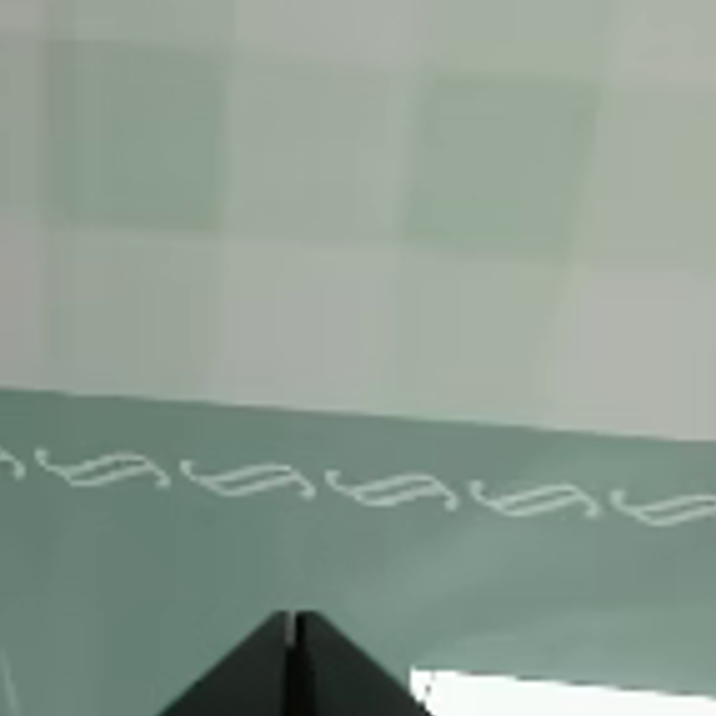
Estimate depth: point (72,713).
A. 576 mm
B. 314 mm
B
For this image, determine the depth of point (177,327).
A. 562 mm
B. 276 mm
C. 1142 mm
B
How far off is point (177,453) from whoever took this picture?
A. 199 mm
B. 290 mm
B
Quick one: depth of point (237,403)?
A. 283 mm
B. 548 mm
A
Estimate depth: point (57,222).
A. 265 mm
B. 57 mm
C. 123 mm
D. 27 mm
A
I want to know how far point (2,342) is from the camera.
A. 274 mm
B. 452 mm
A
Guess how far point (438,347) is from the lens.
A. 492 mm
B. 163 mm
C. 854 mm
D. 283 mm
D
